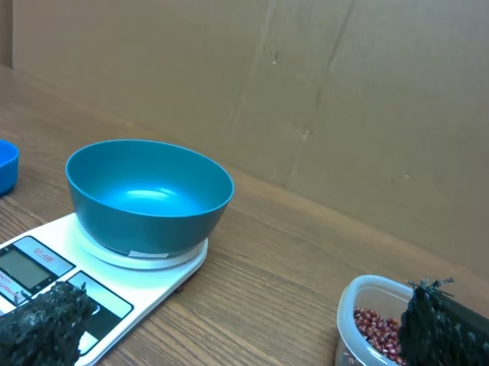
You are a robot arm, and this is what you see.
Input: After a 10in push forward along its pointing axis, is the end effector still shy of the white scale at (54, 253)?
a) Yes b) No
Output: b
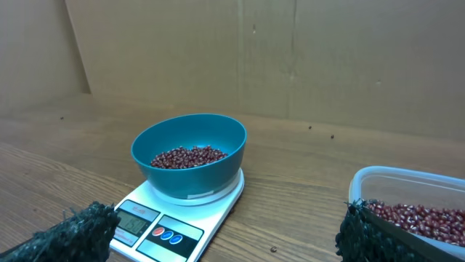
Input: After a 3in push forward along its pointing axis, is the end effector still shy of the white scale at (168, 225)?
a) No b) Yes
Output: b
